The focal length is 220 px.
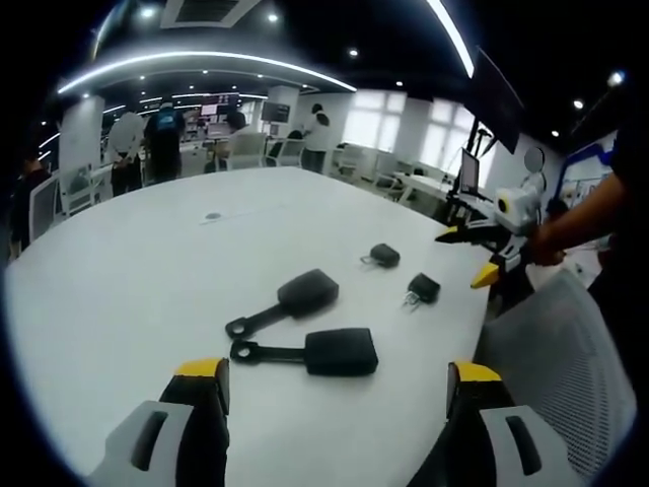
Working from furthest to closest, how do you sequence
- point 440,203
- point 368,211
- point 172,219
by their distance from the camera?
1. point 440,203
2. point 368,211
3. point 172,219

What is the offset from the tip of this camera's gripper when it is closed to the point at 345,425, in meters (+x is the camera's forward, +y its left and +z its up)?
(0.043, -0.007, -0.097)

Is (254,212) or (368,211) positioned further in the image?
(368,211)

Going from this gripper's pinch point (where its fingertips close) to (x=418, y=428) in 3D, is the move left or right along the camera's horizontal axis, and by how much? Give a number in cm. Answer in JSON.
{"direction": "right", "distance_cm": 8.3}

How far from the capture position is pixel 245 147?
2.160 m

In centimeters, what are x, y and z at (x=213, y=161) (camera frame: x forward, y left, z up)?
(234.5, 162.8, 134.2)

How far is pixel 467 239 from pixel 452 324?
0.490 ft

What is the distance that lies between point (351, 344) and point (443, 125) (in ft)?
16.354

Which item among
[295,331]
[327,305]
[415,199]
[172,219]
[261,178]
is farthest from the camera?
[415,199]

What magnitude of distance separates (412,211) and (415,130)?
4354mm

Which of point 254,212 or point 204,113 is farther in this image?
point 204,113

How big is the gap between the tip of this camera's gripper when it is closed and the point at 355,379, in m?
0.116

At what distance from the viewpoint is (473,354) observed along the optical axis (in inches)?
9.78

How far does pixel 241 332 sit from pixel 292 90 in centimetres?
690.2

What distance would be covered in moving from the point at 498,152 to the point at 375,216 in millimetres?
4206

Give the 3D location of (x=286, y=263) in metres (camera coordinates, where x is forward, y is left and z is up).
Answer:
(0.367, 0.082, -0.004)

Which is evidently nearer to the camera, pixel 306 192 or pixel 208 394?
pixel 208 394

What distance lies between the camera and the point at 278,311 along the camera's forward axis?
0.260 metres

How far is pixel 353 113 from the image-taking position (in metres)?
4.550

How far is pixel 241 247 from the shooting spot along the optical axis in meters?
0.385

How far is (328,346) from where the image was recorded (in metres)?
0.210

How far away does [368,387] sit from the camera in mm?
200

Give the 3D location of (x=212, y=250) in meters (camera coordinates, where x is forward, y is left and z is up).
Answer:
(0.357, 0.228, 0.021)

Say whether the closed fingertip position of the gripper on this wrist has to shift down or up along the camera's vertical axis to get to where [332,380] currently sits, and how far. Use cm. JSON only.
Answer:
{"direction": "down", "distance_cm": 6.7}

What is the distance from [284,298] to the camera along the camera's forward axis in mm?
264

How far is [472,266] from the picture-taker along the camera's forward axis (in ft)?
1.643

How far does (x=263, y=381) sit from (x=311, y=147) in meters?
4.031
